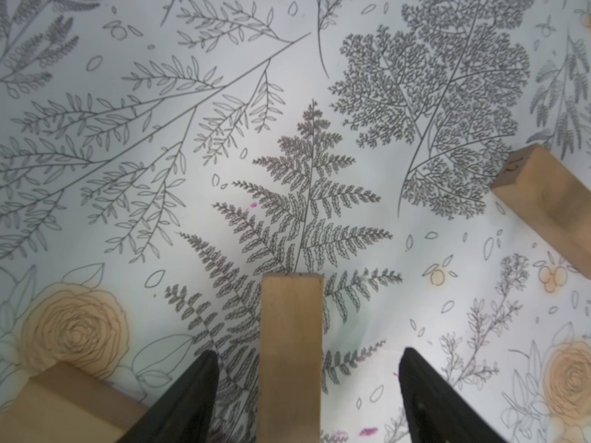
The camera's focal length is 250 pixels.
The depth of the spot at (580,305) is 5.0in.
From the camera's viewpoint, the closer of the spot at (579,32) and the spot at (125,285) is the spot at (125,285).
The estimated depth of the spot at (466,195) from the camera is 4.9in.
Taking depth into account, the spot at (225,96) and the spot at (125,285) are 3.4in apart.
